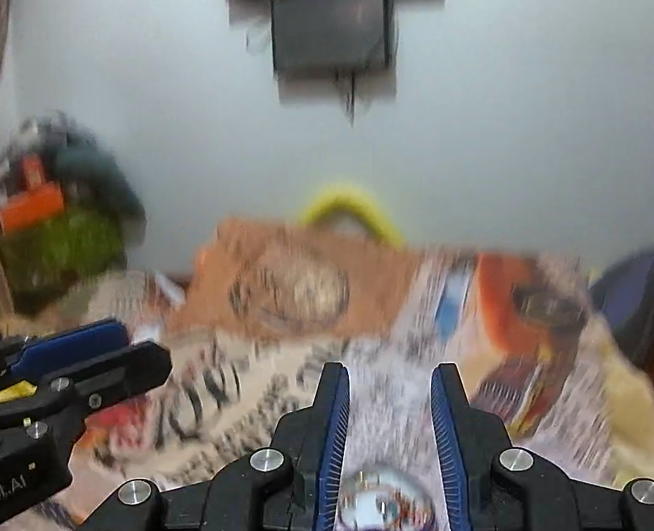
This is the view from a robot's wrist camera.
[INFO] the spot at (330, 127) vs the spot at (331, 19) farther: spot at (330, 127)
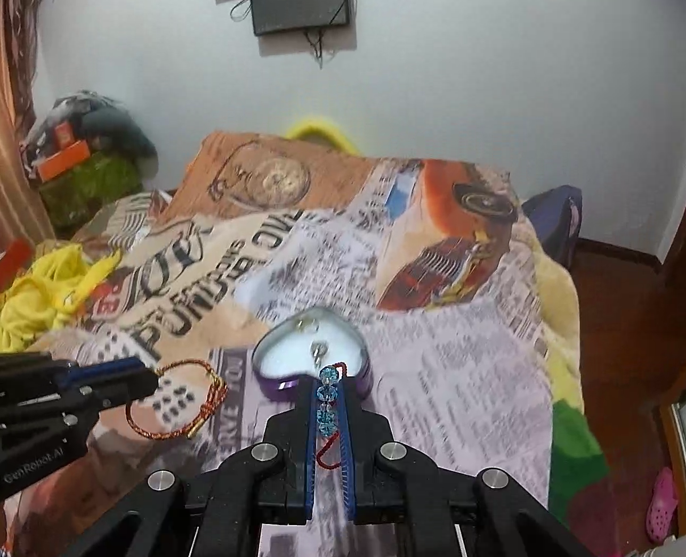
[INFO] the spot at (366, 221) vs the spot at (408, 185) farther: spot at (408, 185)
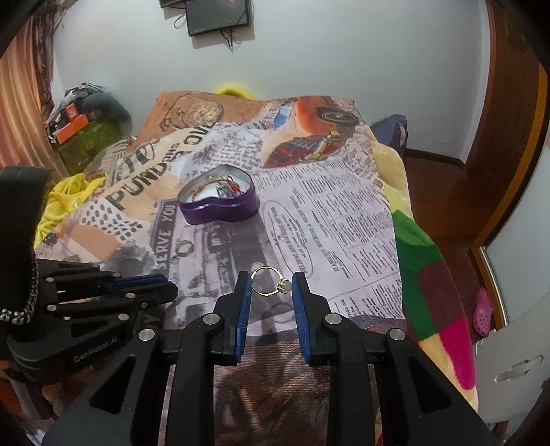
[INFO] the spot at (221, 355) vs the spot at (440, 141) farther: spot at (440, 141)
